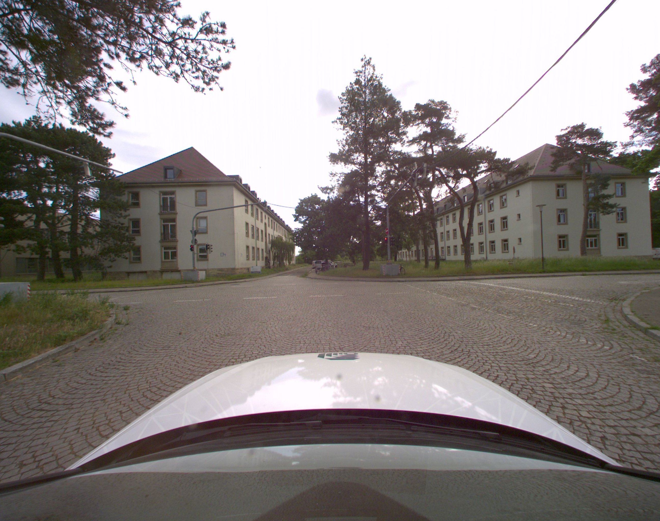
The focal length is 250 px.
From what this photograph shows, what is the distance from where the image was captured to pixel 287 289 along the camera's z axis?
555 inches

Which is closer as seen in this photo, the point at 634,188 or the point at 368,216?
the point at 368,216

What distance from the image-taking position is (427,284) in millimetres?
14644

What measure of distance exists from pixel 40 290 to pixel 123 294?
7.45 m

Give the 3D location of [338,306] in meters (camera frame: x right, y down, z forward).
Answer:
(0.14, 1.59, 8.33)

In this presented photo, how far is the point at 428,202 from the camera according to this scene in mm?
20756

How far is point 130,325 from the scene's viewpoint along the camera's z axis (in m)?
6.76

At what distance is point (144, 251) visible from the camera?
103 feet

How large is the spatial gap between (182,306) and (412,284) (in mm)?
12067

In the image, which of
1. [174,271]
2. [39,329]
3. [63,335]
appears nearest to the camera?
[63,335]

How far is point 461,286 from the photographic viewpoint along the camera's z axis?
13.0 m

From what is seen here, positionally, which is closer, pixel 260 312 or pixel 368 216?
pixel 260 312

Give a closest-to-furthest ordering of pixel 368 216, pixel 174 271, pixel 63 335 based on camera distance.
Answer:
1. pixel 63 335
2. pixel 368 216
3. pixel 174 271

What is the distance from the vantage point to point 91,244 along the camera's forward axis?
2471 centimetres

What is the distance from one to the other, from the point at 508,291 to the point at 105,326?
14.2 m

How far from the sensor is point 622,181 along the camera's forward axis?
34.0 m

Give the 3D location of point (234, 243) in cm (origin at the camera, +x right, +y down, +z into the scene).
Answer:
(-1286, -203, 3178)

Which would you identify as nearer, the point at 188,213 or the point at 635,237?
the point at 188,213

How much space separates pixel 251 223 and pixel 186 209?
31.5 ft

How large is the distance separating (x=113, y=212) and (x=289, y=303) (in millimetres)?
32304

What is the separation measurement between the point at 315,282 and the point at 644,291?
16.7 metres

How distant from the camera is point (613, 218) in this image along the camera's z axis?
3386 centimetres

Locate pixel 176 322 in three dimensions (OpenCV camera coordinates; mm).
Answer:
(-4381, 1739, 6833)
